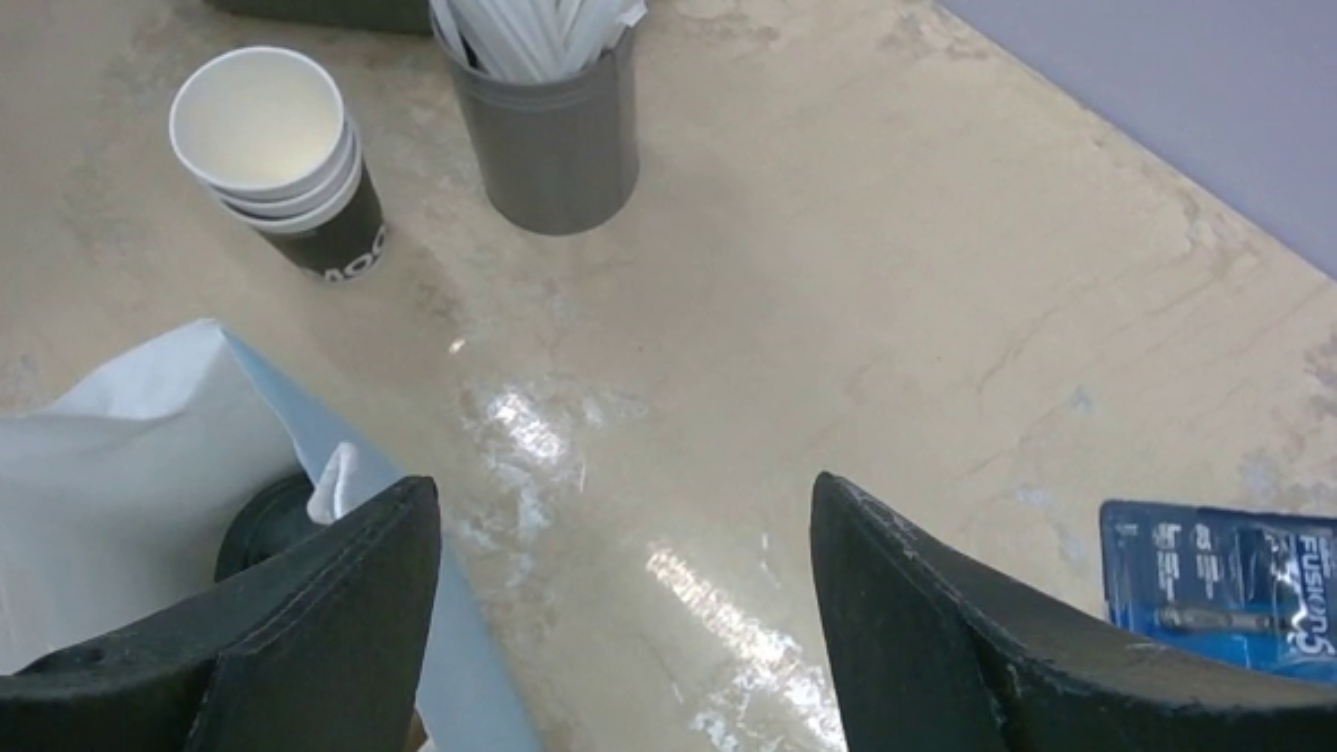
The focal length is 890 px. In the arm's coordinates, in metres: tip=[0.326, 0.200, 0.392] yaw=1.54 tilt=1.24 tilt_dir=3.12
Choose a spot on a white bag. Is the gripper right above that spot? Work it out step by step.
White bag: pixel (68, 520)
Spot straight below the gripper: (641, 660)
Offset right in the image ≈ -0.206 m
Offset up in the image ≈ 0.033 m
Image right, in the arm's axes = (cos(yaw), sin(yaw)) = (cos(1.54), sin(1.54)) = (0.031, 1.000)
Image up, in the arm's axes = (-sin(yaw), cos(yaw)) = (-1.000, 0.031)
Move = offset right × image right + offset up × image up = -0.206 × (0.031, 1.000) + 0.033 × (-1.000, 0.031) = (-0.039, -0.205) m
Target = tip + move = (0.326, 0.200) + (-0.039, -0.205) = (0.287, -0.005) m
Distance to move = √((-0.039)² + (-0.205)²) = 0.209 m
Lined up (within 0.02 m)? 0.209 ≥ 0.02, so no
